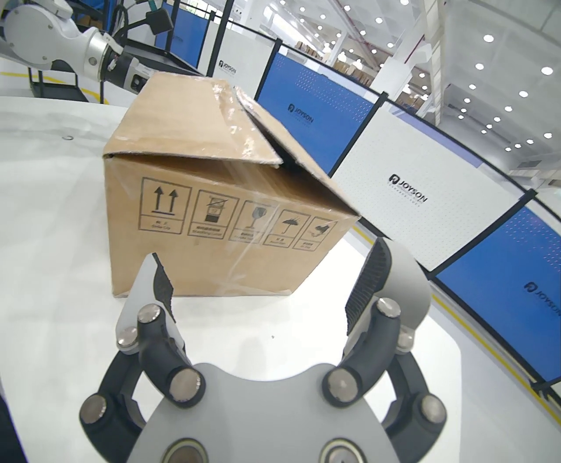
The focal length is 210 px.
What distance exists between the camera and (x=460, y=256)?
1964 mm

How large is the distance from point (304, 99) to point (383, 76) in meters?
2.887

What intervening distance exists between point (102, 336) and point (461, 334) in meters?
2.535

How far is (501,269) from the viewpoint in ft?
5.868

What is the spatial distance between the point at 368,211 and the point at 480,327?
1584mm

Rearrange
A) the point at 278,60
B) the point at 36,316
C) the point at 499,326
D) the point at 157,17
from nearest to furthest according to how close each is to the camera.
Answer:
the point at 36,316 → the point at 157,17 → the point at 499,326 → the point at 278,60

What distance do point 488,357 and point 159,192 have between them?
2.747 m

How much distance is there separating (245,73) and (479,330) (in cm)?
401.2

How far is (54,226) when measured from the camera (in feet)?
0.794

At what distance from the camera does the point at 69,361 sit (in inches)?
6.89

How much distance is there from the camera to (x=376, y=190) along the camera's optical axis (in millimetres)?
2296

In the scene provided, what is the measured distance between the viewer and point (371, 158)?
7.374ft

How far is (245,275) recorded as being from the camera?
0.261 meters

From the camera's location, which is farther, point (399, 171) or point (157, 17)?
point (399, 171)

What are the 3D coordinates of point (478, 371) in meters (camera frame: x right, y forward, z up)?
(1.591, 1.509, -1.041)

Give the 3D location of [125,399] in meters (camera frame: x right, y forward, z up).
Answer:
(-0.049, 0.070, -0.055)

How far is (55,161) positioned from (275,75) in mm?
2981

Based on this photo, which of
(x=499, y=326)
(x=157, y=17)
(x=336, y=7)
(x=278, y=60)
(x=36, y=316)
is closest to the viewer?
(x=36, y=316)

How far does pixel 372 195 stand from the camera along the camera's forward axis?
2.336 m

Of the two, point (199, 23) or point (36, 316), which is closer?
point (36, 316)

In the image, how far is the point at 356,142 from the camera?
229.1 cm

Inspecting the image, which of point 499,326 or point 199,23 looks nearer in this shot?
point 499,326

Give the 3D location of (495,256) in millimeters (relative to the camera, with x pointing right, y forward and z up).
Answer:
(2026, 1794, -190)
